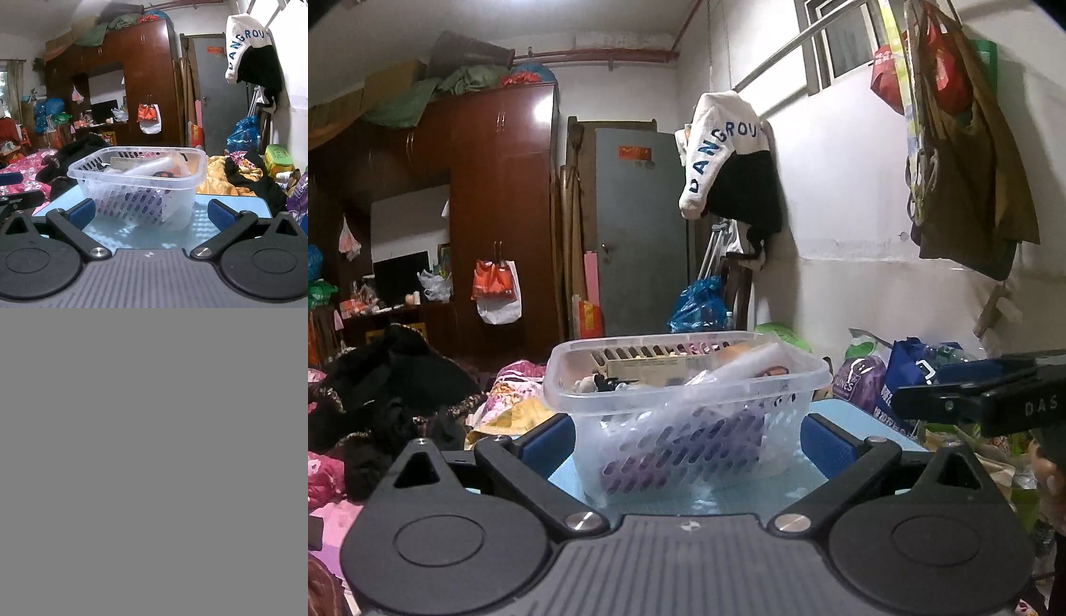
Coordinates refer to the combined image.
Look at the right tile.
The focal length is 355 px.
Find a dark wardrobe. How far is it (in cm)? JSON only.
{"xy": [498, 214], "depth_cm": 213.6}
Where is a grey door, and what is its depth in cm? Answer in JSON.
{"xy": [640, 233], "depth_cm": 276.9}
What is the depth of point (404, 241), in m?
2.335
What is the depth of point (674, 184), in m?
2.767
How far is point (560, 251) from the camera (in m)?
2.565
